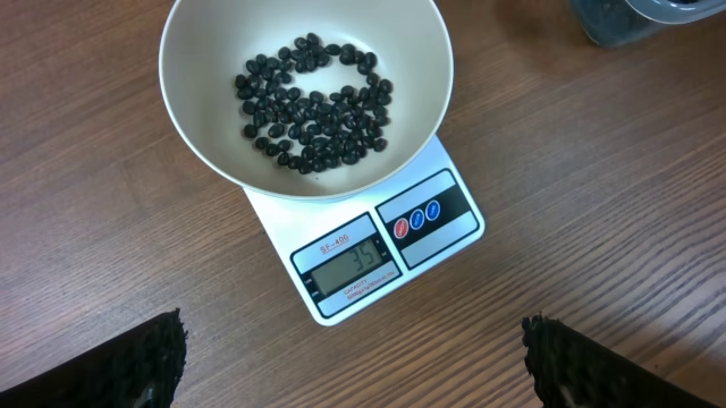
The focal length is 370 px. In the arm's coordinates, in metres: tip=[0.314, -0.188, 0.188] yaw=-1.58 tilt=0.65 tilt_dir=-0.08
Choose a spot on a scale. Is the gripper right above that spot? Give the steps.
Scale: at (374, 255)
Spot straight below the gripper: (348, 295)
Offset right in the picture ≈ 0.020 m
Offset up in the picture ≈ 0.030 m
Picture right, in the arm's axes = (cos(yaw), sin(yaw)) = (cos(-1.58), sin(-1.58)) = (-0.009, -1.000)
Picture up, in the arm's axes = (-sin(yaw), cos(yaw)) = (1.000, -0.009)
Move = offset right × picture right + offset up × picture up = 0.020 × (-0.009, -1.000) + 0.030 × (1.000, -0.009) = (0.030, -0.020) m
New position = tip + move = (0.314, -0.188) + (0.030, -0.020) = (0.344, -0.208) m
Length of the move = √(0.030² + (-0.020)²) = 0.036 m
Lined up (within 0.02 m)? 0.036 ≥ 0.02, so no
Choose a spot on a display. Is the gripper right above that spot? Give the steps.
Display: at (354, 263)
Spot straight below the gripper: (348, 295)
Offset right in the picture ≈ 0.005 m
Offset up in the picture ≈ 0.024 m
Picture right, in the arm's axes = (cos(yaw), sin(yaw)) = (cos(-1.58), sin(-1.58)) = (-0.009, -1.000)
Picture up, in the arm's axes = (-sin(yaw), cos(yaw)) = (1.000, -0.009)
Move = offset right × picture right + offset up × picture up = 0.005 × (-0.009, -1.000) + 0.024 × (1.000, -0.009) = (0.024, -0.005) m
New position = tip + move = (0.314, -0.188) + (0.024, -0.005) = (0.338, -0.193) m
Length of the move = √(0.024² + (-0.005)²) = 0.025 m
Lined up (within 0.02 m)? 0.025 ≥ 0.02, so no
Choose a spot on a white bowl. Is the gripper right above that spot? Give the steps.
White bowl: at (205, 102)
Spot straight below the gripper: (348, 295)
Offset right in the picture ≈ -0.097 m
Offset up in the picture ≈ 0.126 m
Picture right, in the arm's axes = (cos(yaw), sin(yaw)) = (cos(-1.58), sin(-1.58)) = (-0.009, -1.000)
Picture up, in the arm's axes = (-sin(yaw), cos(yaw)) = (1.000, -0.009)
Move = offset right × picture right + offset up × picture up = -0.097 × (-0.009, -1.000) + 0.126 × (1.000, -0.009) = (0.127, 0.096) m
New position = tip + move = (0.314, -0.188) + (0.127, 0.096) = (0.441, -0.092) m
Length of the move = √(0.127² + 0.096²) = 0.159 m
Lined up (within 0.02 m)? 0.159 ≥ 0.02, so no
